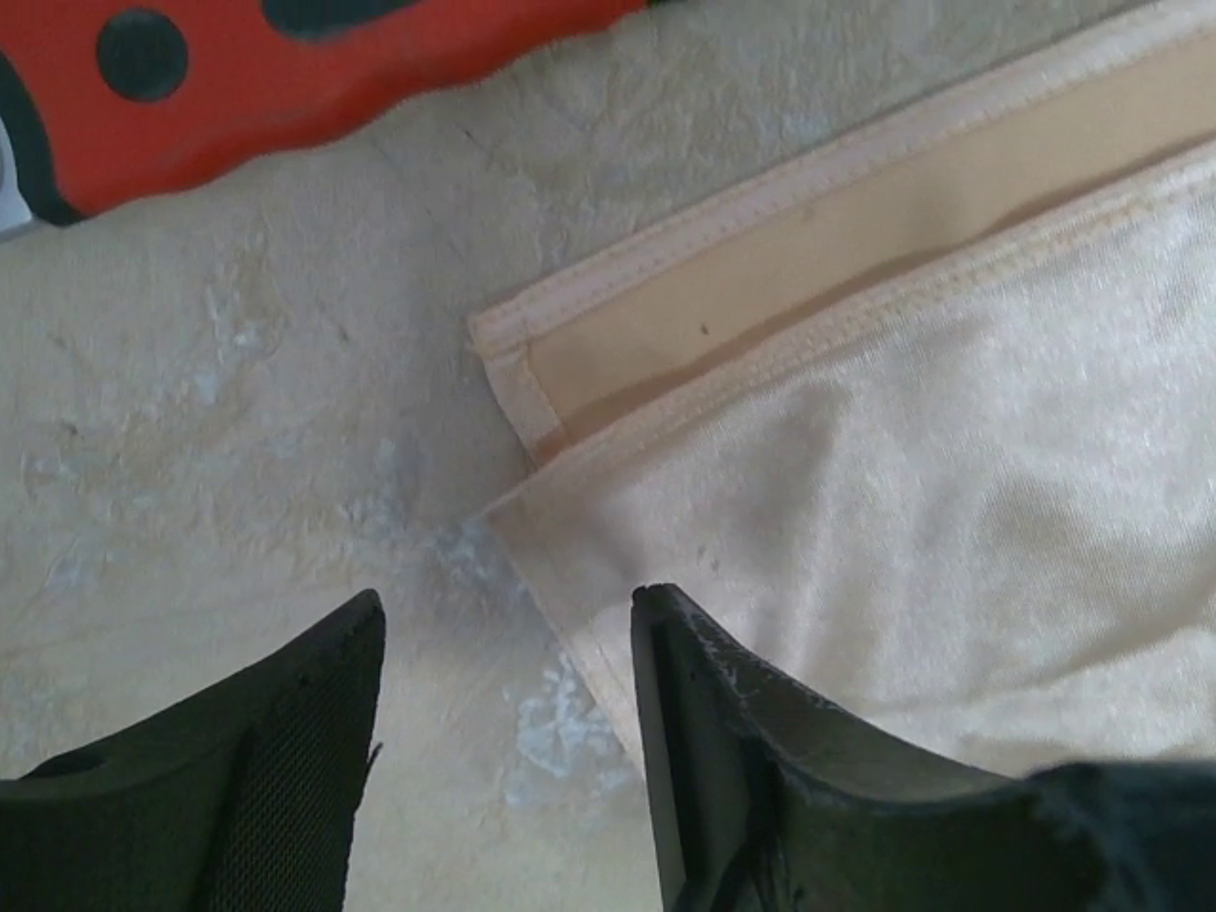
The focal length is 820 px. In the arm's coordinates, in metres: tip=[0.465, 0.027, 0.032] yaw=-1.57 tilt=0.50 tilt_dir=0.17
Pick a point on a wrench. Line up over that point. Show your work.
Wrench: pixel (221, 78)
Going straight down, the gripper lands at: (530, 564)
Error right in the picture ≈ -0.042 m
Error up in the picture ≈ 0.086 m
Picture right, in the arm's axes = (cos(yaw), sin(yaw)) = (cos(-1.57), sin(-1.57)) = (0.001, -1.000)
Picture up, in the arm's axes = (-sin(yaw), cos(yaw)) = (1.000, 0.001)
Move = error right · picture right + error up · picture up = -0.042 · (0.001, -1.000) + 0.086 · (1.000, 0.001) = (0.086, 0.042) m
Target = tip + move = (0.465, 0.027) + (0.086, 0.042) = (0.551, 0.069) m
Distance to move = √(0.086² + 0.042²) = 0.096 m
Lined up to begin with (within 0.02 m)? 0.096 ≥ 0.02, so no
